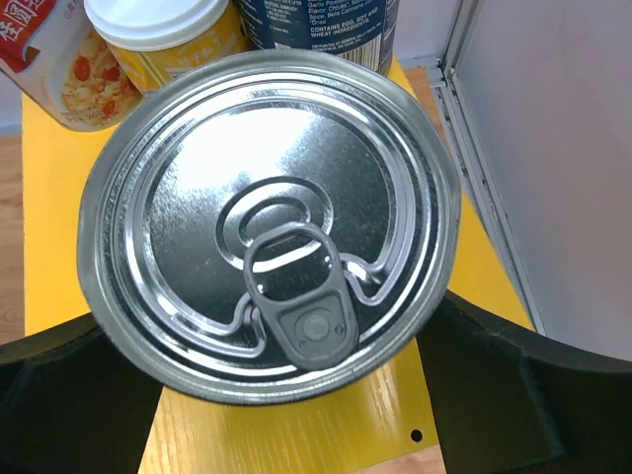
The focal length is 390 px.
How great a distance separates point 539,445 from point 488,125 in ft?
2.075

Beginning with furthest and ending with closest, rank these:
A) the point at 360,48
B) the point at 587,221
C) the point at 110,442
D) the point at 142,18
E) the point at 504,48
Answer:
the point at 504,48
the point at 587,221
the point at 360,48
the point at 142,18
the point at 110,442

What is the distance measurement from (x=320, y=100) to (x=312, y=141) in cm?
1.1

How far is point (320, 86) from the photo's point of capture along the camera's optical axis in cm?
9.0

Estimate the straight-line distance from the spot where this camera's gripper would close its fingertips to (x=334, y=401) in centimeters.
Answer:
6.2

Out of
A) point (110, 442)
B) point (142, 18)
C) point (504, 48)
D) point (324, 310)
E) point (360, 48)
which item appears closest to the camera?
point (324, 310)

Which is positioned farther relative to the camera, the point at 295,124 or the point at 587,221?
the point at 587,221

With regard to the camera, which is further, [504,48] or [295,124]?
[504,48]

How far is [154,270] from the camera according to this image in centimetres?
8.0

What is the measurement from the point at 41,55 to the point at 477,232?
22.9 cm

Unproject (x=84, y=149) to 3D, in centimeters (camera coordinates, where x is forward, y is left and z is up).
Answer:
(23.1, 13.9, 5.2)

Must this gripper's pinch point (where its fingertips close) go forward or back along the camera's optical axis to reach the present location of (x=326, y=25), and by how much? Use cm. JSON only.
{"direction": "forward", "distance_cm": 2.0}

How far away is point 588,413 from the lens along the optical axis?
0.055 meters

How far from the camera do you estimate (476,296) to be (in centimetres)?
18.3

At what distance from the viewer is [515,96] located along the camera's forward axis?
523 millimetres

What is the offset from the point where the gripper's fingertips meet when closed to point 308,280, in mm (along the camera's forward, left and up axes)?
(-73, -6, 10)

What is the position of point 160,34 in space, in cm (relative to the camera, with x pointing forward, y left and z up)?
(16.3, 6.5, 8.6)

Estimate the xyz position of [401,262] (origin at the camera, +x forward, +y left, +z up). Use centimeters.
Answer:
(8.0, -1.8, -0.6)

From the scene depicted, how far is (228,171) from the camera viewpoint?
0.086 metres

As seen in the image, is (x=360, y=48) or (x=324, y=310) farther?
(x=360, y=48)

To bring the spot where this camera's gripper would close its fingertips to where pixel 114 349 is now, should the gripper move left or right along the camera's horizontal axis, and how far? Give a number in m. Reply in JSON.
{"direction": "left", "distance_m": 0.044}

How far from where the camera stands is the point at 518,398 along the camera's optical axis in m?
0.073

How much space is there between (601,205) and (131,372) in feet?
1.525

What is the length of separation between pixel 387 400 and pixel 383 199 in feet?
0.394

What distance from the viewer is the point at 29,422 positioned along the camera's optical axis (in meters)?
0.069

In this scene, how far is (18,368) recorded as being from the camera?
67mm

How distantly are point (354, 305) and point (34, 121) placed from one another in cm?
26.2
